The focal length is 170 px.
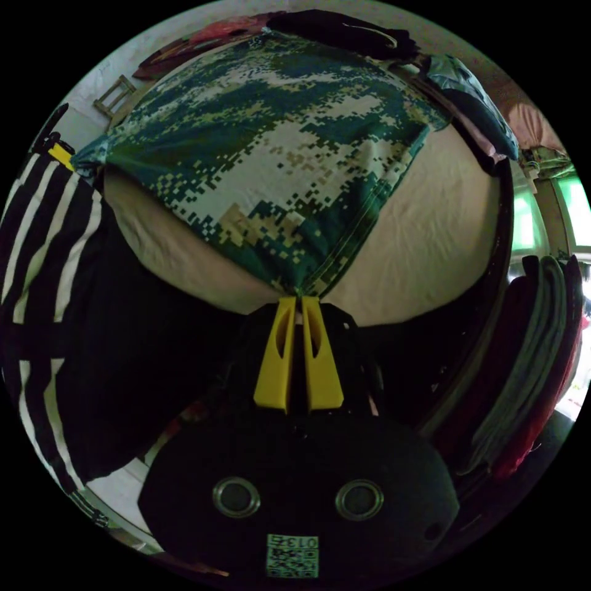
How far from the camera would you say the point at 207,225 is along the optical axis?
0.158 m

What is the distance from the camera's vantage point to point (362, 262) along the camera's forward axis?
0.177 meters

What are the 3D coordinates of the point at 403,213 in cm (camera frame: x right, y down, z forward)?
(12.4, -10.3, 16.6)

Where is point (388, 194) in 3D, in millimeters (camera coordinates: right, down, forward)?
(104, -123, 162)

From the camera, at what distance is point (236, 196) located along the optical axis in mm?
155

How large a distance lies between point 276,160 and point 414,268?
0.676 feet

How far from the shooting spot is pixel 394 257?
0.175 m

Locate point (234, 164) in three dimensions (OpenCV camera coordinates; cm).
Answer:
(-7.2, -15.3, 14.9)

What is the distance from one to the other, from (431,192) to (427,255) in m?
0.089

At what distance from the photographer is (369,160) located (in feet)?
0.504

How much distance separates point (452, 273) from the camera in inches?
7.04

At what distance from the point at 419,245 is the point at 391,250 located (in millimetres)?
45

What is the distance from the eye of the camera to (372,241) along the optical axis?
0.170m

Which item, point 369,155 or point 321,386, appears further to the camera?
point 369,155

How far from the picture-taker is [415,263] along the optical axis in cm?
18.1

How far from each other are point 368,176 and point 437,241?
0.119m

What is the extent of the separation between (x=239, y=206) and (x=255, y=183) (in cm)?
3.1

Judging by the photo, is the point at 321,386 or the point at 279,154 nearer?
the point at 321,386

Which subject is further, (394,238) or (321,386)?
(394,238)

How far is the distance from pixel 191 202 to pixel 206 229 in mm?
42

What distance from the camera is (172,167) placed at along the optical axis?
142 mm
